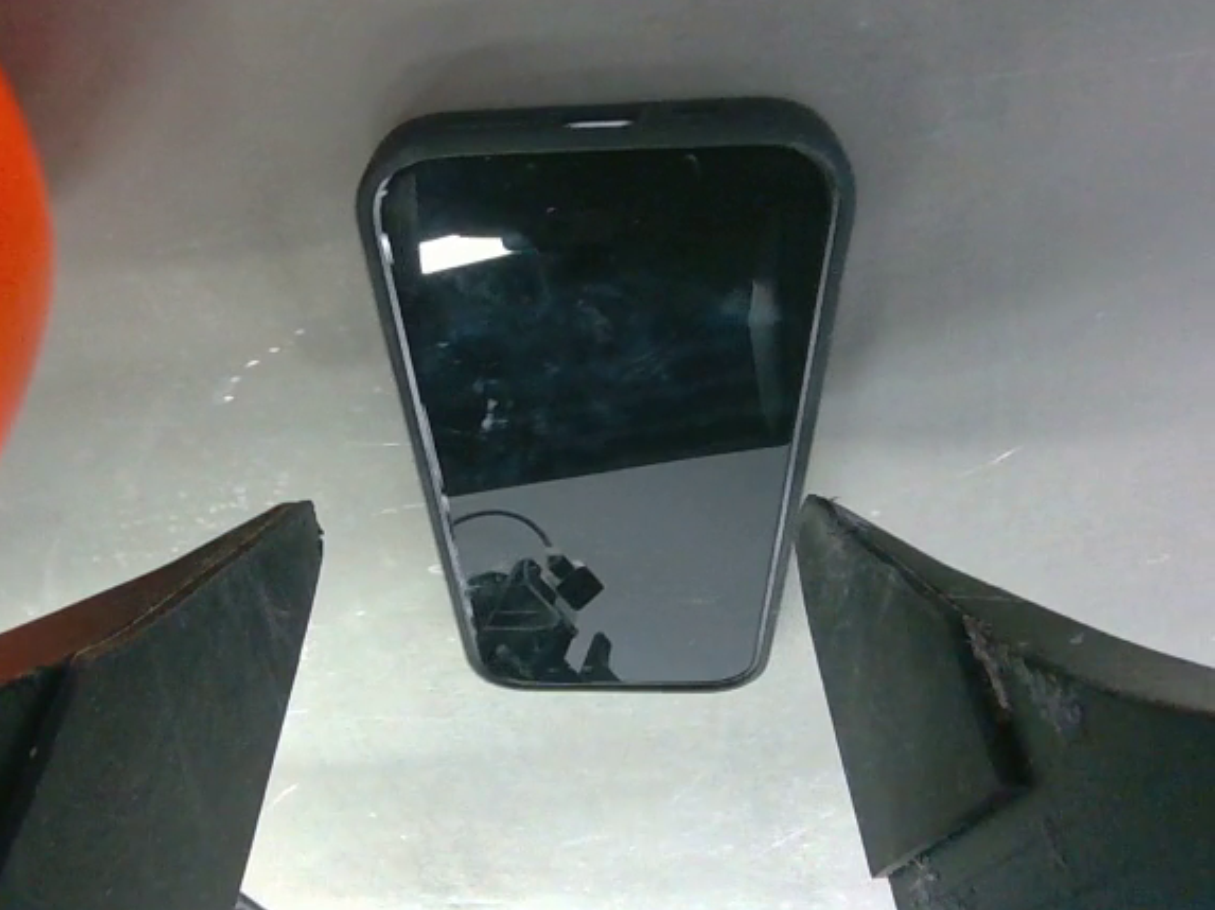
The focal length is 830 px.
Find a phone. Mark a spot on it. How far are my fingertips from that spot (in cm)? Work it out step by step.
Where the fingertips would meet: at (552, 520), depth: about 14.9 cm
Phone: at (605, 283), depth: about 13.2 cm
Forward = object depth - fingertip depth = 13.2 - 14.9 = -1.7 cm
Right of the fingertips: about 0.8 cm
Down from the fingertips: about -4.0 cm
Straight-line distance = sqrt(forward^2 + right^2 + down^2) = sqrt((-1.7)^2 + 0.8^2 + (-4.0)^2) = 4.4 cm
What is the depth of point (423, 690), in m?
0.244
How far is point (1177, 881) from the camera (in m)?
0.060
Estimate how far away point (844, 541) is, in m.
0.123
